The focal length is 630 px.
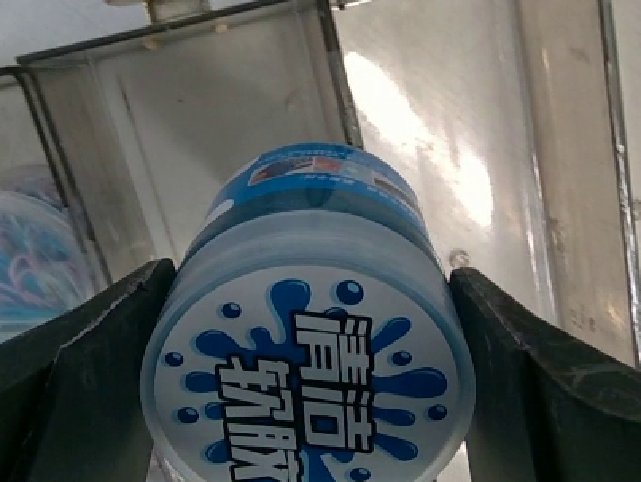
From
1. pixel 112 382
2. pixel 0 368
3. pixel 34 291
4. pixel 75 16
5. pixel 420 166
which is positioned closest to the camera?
pixel 0 368

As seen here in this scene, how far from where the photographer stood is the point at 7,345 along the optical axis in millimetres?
97

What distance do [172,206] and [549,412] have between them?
0.181 metres

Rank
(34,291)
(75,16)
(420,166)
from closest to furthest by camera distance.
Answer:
(34,291) < (75,16) < (420,166)

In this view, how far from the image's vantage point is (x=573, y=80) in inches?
8.10

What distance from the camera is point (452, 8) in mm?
225

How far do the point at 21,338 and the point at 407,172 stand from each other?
0.553 feet

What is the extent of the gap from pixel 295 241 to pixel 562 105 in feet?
0.513

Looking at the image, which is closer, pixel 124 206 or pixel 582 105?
pixel 582 105

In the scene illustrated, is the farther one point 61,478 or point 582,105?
point 582,105

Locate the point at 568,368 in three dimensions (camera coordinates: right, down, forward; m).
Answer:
(0.034, 0.017, 0.085)

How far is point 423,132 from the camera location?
23.8 cm

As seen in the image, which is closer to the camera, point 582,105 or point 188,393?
point 188,393

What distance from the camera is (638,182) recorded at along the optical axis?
25.5 centimetres

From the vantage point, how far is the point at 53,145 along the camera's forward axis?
0.168 metres

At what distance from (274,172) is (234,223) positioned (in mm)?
21

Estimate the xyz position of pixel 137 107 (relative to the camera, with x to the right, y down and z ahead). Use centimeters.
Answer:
(-6.5, -4.8, 22.3)

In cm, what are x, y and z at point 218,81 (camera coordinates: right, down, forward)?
(-3.7, -5.7, 22.3)

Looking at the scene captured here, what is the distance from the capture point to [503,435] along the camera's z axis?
0.099 meters

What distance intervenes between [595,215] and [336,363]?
0.460 ft

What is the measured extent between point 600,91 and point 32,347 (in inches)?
6.63

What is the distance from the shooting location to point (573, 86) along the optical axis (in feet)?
0.682

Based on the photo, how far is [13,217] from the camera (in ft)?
0.613
